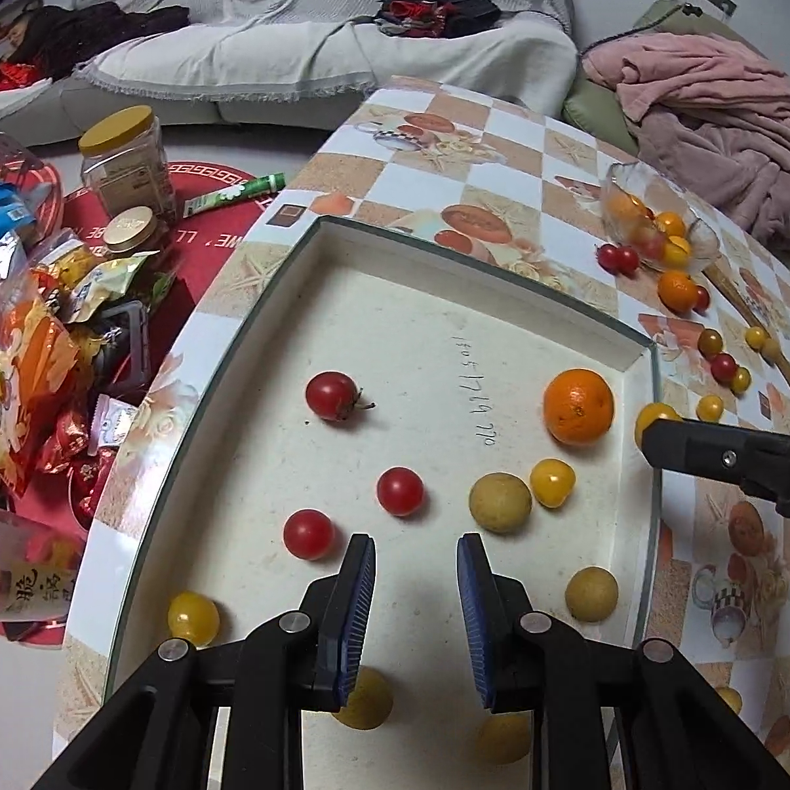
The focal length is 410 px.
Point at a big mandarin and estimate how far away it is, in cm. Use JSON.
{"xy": [577, 400], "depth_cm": 18.1}
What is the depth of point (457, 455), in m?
0.192
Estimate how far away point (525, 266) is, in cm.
25.3
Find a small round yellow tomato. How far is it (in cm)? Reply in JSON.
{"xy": [551, 480], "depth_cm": 17.8}
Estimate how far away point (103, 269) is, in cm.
30.4
